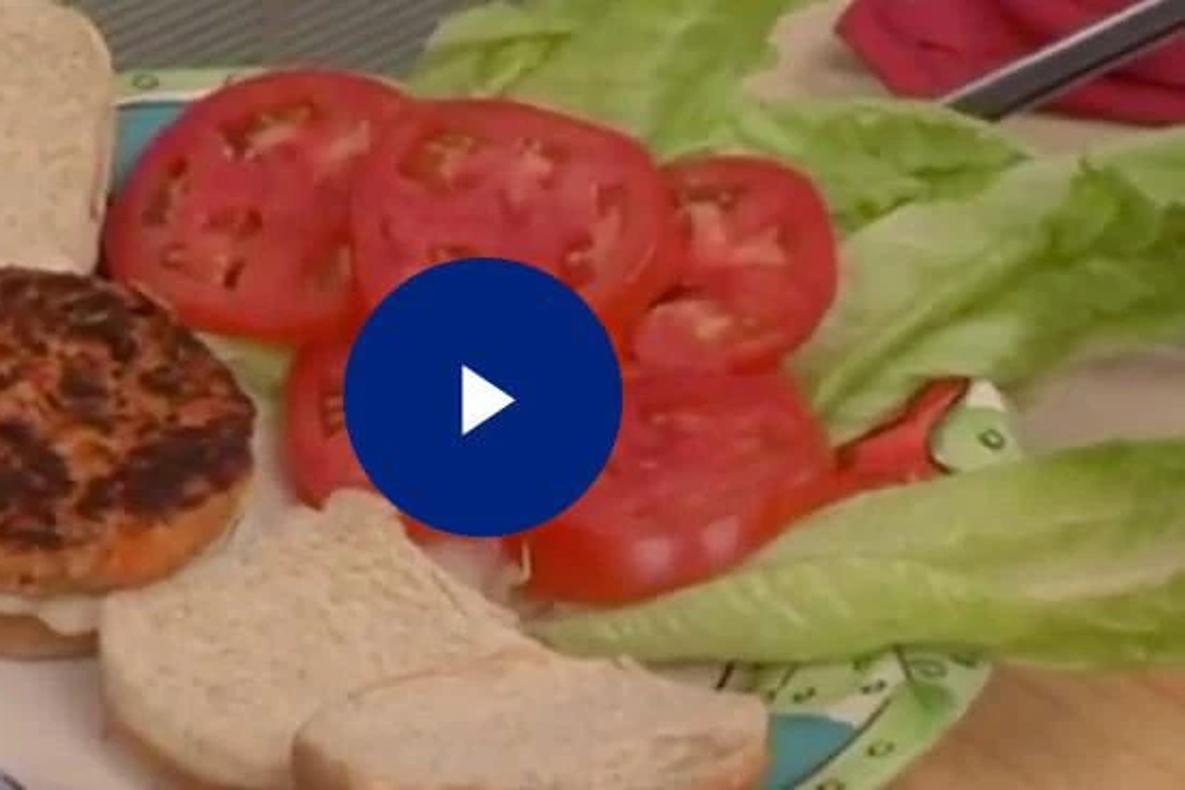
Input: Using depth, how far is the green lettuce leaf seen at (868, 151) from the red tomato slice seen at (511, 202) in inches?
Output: 4.2 in
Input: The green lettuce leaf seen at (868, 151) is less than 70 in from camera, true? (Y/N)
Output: Y
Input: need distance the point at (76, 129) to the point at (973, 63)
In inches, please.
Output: 9.8 in
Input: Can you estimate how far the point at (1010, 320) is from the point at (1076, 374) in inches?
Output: 1.7 in
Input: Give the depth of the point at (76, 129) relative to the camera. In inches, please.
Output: 41.1 in
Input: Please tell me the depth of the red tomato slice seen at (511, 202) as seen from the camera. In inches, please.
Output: 40.1 in
